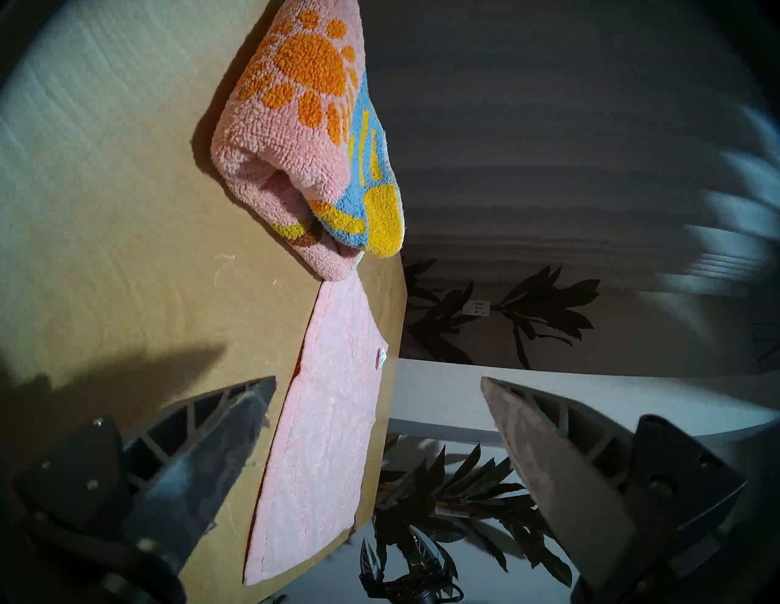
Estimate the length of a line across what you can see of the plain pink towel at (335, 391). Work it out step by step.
True size ≈ 33.0 cm
Edges: (292, 567), (362, 287)
Size in the image = √((362 − 292)² + (567 − 287)²) = 289 px
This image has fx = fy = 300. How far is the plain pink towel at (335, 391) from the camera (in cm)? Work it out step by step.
Depth = focal length × true size / size in the image = 300 × 33.0 / 289 = 34.3 cm
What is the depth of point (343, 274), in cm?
29.1
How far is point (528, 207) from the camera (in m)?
1.149
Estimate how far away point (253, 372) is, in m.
0.203
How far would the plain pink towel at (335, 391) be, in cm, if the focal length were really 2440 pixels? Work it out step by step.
Depth = focal length × true size / size in the image = 2440 × 33.0 / 289 = 278.6 cm
